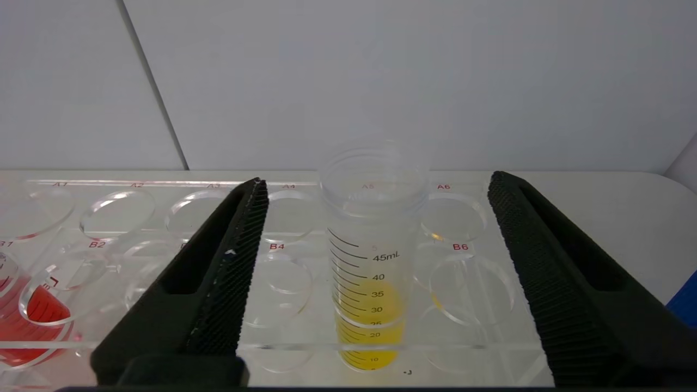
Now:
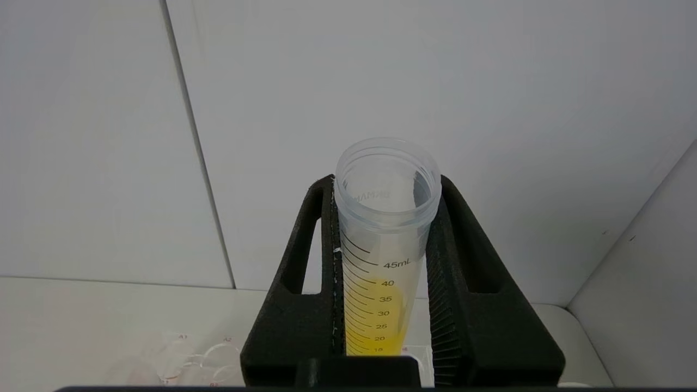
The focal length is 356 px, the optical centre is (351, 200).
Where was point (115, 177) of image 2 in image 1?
out of view
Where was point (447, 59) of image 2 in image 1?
out of view
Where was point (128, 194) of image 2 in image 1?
out of view
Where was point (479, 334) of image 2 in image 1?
on the gripper
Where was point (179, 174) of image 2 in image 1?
out of view
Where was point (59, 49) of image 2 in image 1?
out of view
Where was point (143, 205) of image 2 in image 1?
out of view
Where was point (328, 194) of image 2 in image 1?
on the gripper
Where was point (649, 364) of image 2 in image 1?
out of view
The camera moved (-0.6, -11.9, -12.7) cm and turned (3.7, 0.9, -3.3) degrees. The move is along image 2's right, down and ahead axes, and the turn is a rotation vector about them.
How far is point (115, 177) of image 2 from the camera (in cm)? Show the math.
In image 1: out of view, so can't triangulate
Depth: about 31.6 cm
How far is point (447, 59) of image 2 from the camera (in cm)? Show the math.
In image 1: out of view, so can't triangulate
Depth: about 24.5 cm
